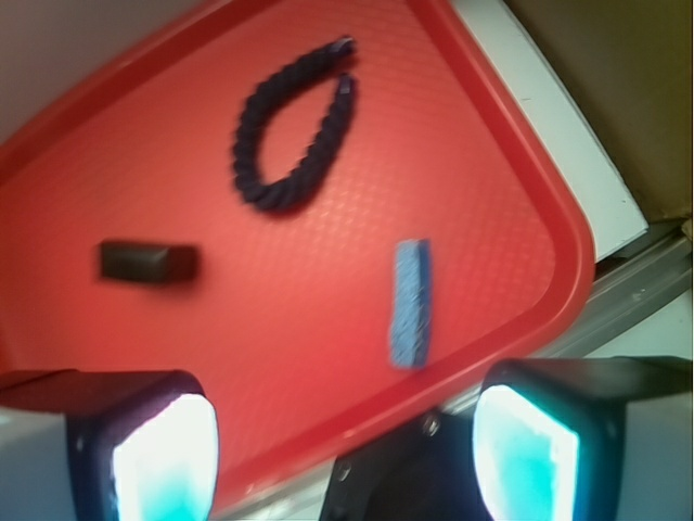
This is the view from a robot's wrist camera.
<question>From the camera, how far is pixel column 347, row 206?</question>
<answer>23.3 centimeters</answer>
<question>Compute the depth of pixel column 309, row 339 in camera coordinates.</question>
<answer>23.3 centimeters</answer>
<question>How far apart are pixel column 401, row 202 and pixel column 617, row 172 in real space, point to point?</question>
<answer>14.8 centimeters</answer>
